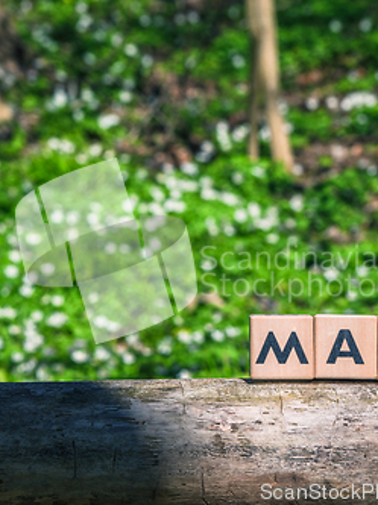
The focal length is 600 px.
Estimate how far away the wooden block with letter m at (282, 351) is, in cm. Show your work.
Edge pixels: (250, 347), (313, 347)
Real size ≈ 16.5 cm
Size in the image = 313 - 250 = 63 px
Distance = focal length × real size / size in the image = 600 × 16.5 / 63 = 157.1 cm
